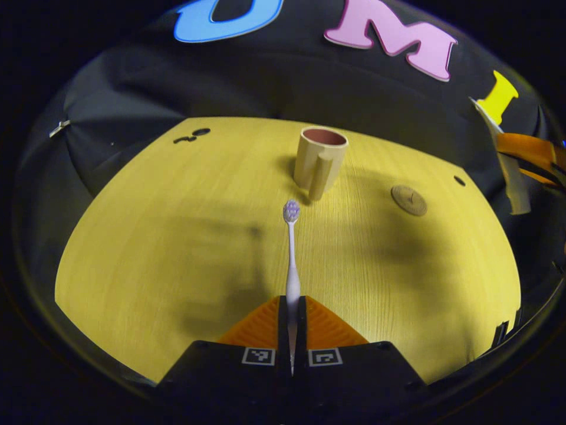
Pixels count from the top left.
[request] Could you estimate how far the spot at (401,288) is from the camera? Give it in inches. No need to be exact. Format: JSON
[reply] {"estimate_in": 8}
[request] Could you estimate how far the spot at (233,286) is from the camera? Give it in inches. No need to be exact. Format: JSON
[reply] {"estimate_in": 8}
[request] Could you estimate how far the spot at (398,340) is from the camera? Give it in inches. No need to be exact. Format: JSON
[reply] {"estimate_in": 6}
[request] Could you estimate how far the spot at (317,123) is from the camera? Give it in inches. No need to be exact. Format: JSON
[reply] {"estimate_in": 19}
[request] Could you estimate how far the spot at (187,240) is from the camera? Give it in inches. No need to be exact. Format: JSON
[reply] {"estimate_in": 9}
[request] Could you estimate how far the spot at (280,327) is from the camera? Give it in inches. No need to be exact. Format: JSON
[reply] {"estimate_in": 4}
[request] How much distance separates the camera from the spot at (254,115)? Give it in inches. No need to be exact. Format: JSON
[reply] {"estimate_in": 20}
